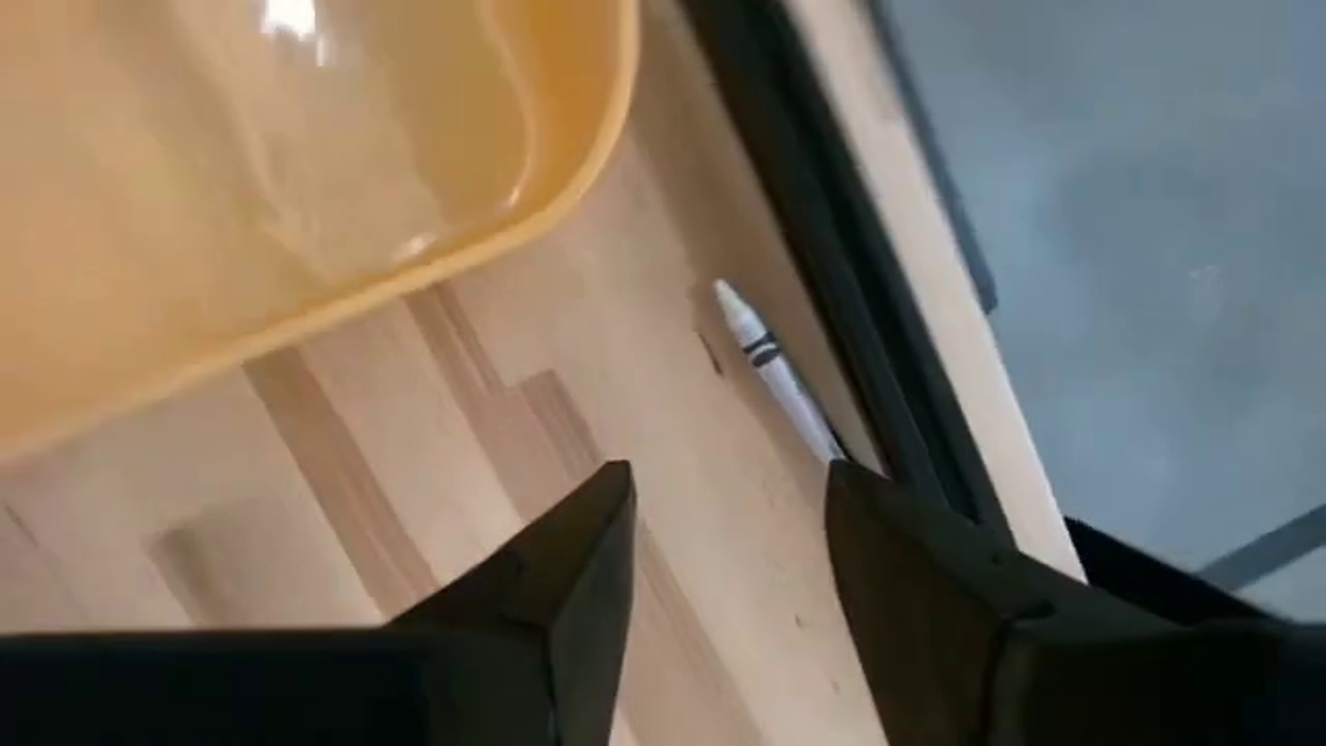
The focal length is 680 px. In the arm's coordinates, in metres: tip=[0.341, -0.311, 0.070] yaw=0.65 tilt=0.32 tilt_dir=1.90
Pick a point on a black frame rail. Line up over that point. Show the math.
Black frame rail: pixel (817, 247)
Going straight down, the gripper lands at: (687, 424)
Error right in the image ≈ 0.032 m
Error up in the image ≈ 0.046 m
Image right, in the arm's axes = (cos(yaw), sin(yaw)) = (cos(0.65), sin(0.65)) = (0.796, 0.605)
Image up, in the arm's axes = (-sin(yaw), cos(yaw)) = (-0.605, 0.796)
Move = error right × image right + error up × image up = 0.032 × (0.796, 0.605) + 0.046 × (-0.605, 0.796) = (-0.002, 0.056) m
Goal = tip + move = (0.341, -0.311) + (-0.002, 0.056) = (0.339, -0.255) m
Distance to move = √((-0.002)² + 0.056²) = 0.056 m
Lined up to begin with (within 0.02 m)? 0.056 ≥ 0.02, so no
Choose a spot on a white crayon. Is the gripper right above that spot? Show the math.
White crayon: pixel (771, 382)
Going straight down, the gripper lands at: (687, 424)
Error right in the image ≈ 0.023 m
Error up in the image ≈ 0.012 m
Image right, in the arm's axes = (cos(yaw), sin(yaw)) = (cos(0.65), sin(0.65)) = (0.796, 0.605)
Image up, in the arm's axes = (-sin(yaw), cos(yaw)) = (-0.605, 0.796)
Move = error right × image right + error up × image up = 0.023 × (0.796, 0.605) + 0.012 × (-0.605, 0.796) = (0.011, 0.023) m
Goal = tip + move = (0.341, -0.311) + (0.011, 0.023) = (0.352, -0.288) m
Distance to move = √(0.011² + 0.023²) = 0.025 m
Lined up (within 0.02 m)? 0.025 ≥ 0.02, so no
